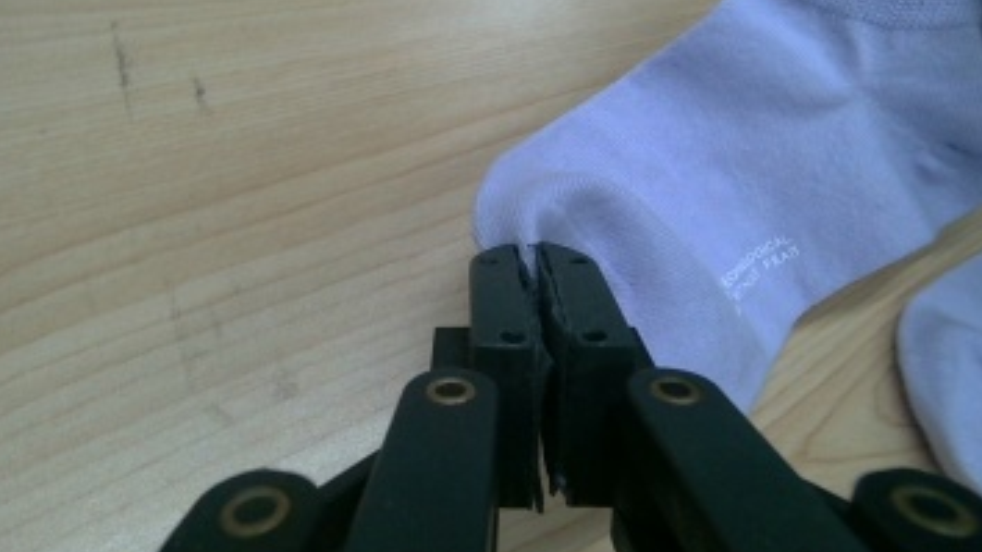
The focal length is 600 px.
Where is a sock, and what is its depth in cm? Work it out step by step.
Location: (791, 145)
Opposite edges: (680, 36), (878, 265)
Span in pixels = sqrt((878 - 680)**2 + (265 - 36)**2) = 303 px
Actual span ~ 8.3 cm
Depth = focal length * actual span / span in pixels = 600 * 8.3 / 303 = 16.4 cm
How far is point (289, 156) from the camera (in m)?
0.181
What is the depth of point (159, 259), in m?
0.161
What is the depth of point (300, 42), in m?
0.203
